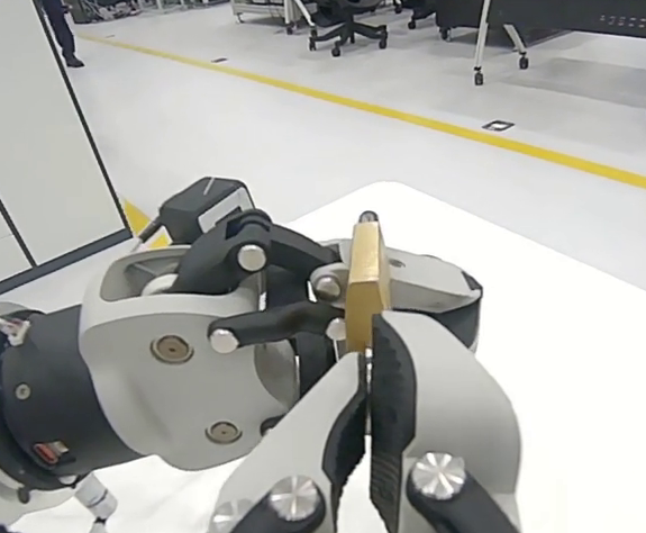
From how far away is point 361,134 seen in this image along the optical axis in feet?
9.101

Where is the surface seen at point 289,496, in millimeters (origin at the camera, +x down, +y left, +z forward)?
(36, 5, 81)

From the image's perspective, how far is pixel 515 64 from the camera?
3.347 m

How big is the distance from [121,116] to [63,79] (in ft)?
5.854

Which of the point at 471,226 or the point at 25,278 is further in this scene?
the point at 25,278

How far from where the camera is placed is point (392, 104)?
3.070m

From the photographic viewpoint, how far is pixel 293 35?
15.169ft

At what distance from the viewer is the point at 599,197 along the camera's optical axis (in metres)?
1.992

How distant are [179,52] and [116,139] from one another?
5.669 ft

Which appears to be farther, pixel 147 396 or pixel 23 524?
pixel 23 524

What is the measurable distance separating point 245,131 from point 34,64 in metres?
1.374

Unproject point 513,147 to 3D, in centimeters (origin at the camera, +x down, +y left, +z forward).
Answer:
(-51.6, -85.7, 242.5)

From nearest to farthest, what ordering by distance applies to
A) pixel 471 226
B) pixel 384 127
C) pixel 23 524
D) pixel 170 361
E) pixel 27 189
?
pixel 170 361 → pixel 23 524 → pixel 471 226 → pixel 27 189 → pixel 384 127

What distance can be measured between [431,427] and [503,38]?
4.161 metres

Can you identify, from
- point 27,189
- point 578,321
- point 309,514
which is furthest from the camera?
point 27,189

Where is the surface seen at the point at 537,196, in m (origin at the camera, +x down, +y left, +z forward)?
(-0.264, -0.828, 2.062)

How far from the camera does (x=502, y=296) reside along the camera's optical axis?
17.03 inches

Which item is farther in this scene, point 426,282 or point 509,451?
point 426,282

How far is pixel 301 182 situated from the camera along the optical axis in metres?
2.424

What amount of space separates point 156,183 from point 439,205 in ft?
7.376

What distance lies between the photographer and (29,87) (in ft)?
5.776

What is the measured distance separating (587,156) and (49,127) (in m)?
2.022

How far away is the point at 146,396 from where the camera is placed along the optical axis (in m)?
0.156
